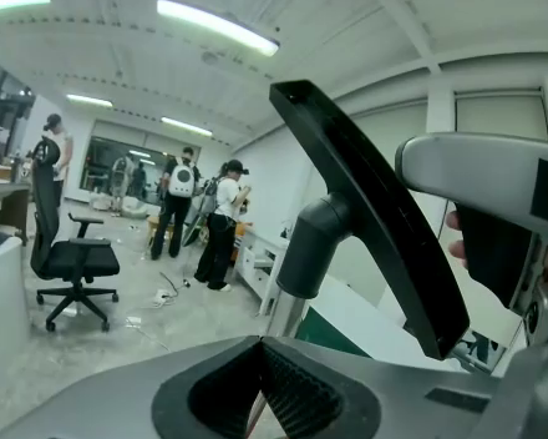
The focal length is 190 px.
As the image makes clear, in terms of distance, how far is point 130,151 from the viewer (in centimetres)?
420.6

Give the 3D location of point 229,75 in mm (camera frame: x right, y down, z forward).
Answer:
(-558, -1984, 2242)

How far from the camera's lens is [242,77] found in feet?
7.506

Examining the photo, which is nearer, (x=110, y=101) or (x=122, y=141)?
(x=110, y=101)

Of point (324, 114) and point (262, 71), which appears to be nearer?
point (324, 114)

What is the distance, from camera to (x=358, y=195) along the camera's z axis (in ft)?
0.415

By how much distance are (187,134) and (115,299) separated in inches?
184.29

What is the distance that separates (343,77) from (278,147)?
1.668 metres

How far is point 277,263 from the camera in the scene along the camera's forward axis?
1.812m

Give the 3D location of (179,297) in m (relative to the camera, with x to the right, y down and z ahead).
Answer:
(-0.911, 0.746, 1.589)

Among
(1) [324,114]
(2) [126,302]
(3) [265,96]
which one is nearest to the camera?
(1) [324,114]

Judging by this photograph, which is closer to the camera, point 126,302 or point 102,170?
point 126,302

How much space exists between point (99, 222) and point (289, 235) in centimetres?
205.2

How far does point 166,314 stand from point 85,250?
831mm

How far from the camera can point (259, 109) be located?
3449 mm

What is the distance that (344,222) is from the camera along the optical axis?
0.131 m

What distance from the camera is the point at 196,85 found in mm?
2902

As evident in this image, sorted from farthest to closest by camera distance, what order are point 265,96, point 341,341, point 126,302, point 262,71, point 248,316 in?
point 265,96
point 262,71
point 248,316
point 126,302
point 341,341

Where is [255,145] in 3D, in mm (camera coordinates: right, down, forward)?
(-412, -1784, 4405)

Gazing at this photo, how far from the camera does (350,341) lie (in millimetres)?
750

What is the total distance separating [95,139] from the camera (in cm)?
372.6

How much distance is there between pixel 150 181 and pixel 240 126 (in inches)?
108.79

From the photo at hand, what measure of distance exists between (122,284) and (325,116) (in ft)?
6.719
